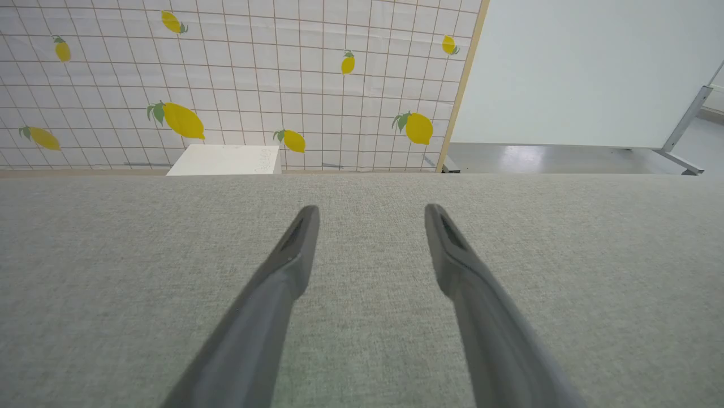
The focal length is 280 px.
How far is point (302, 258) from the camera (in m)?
0.084
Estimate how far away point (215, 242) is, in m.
0.160
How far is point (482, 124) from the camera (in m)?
1.001
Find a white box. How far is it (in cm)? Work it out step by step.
Position in the image: (226, 160)
Endpoints: (177, 160), (279, 158)
Size in the image = sqrt((279 - 177)^2 + (160 - 158)^2) = 102 px
True size: about 23.2 cm
Depth = focal length * true size / size in the image = 280 * 23.2 / 102 = 63.7 cm
